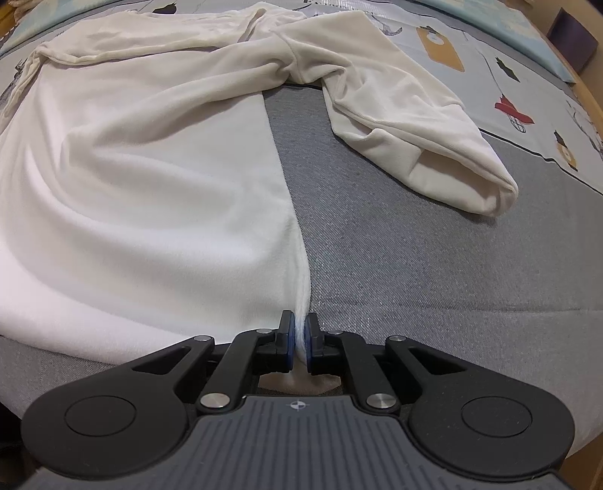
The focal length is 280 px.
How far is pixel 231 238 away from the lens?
159mm

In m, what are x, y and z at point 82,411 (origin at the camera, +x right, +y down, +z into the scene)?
(-0.049, 0.036, 0.042)

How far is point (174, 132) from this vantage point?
0.200 metres

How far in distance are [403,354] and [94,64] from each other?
0.447 meters

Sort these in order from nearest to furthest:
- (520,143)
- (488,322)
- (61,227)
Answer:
(61,227) → (488,322) → (520,143)

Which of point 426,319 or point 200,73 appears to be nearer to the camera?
point 426,319

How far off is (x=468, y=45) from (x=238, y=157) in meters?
0.480

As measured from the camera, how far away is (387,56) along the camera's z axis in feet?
0.819

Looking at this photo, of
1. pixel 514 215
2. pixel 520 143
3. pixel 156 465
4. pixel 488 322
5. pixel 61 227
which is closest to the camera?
pixel 156 465

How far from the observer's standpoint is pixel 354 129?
0.689ft

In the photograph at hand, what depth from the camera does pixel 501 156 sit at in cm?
23.4

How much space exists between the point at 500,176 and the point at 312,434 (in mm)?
208

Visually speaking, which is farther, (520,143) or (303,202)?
(520,143)

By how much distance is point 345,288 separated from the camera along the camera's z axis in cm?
17.2

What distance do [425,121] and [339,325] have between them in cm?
17.1

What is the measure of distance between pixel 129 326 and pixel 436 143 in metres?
0.238

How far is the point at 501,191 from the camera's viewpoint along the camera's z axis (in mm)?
170

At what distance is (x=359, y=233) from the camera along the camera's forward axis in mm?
185

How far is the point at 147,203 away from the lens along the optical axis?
170 mm

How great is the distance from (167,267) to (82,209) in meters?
0.090

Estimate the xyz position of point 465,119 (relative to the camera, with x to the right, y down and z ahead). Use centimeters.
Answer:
(15.0, -12.1, 20.2)

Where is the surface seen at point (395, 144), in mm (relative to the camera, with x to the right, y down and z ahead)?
(72, -81, 191)

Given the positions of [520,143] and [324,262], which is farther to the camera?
[520,143]
